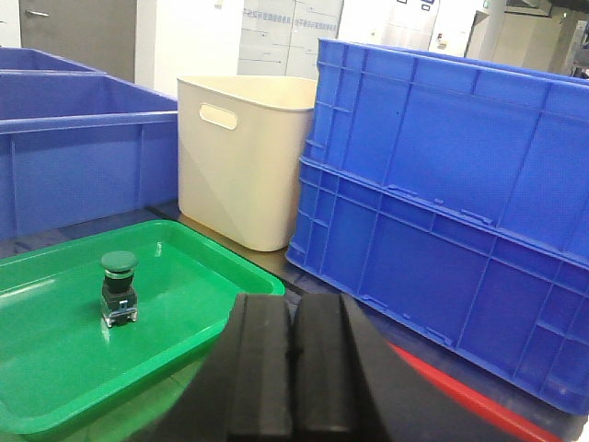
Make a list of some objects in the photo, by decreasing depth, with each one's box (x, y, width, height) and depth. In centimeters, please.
1. blue plastic crate: [0, 47, 101, 27]; 107.3 cm
2. blue plastic crate: [0, 73, 178, 165]; 65.5 cm
3. beige plastic bin: [179, 76, 138, 175]; 63.9 cm
4. blue plastic crate: [286, 158, 303, 256]; 49.0 cm
5. blue plastic crate: [304, 41, 285, 222]; 46.7 cm
6. green tray: [0, 221, 284, 214]; 44.1 cm

